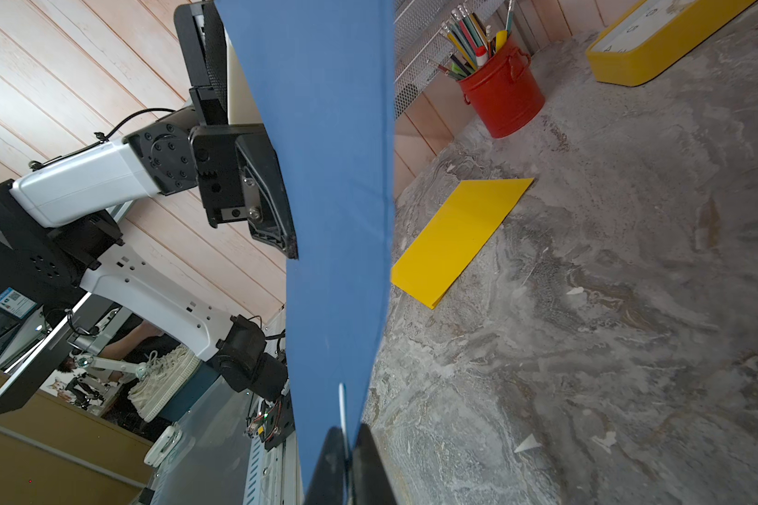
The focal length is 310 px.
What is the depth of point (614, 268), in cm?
26.3
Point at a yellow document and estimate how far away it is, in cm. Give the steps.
Position in the image: (480, 203)
Opposite edges: (408, 293), (498, 179)
Span in the image = √((498 − 408)² + (293 − 179)²) = 145 px
Physical span ≈ 20.9 cm
Depth = focal length × physical span / span in the image = 310 × 20.9 / 145 = 44.7 cm
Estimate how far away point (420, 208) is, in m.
0.60
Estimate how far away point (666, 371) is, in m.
0.20
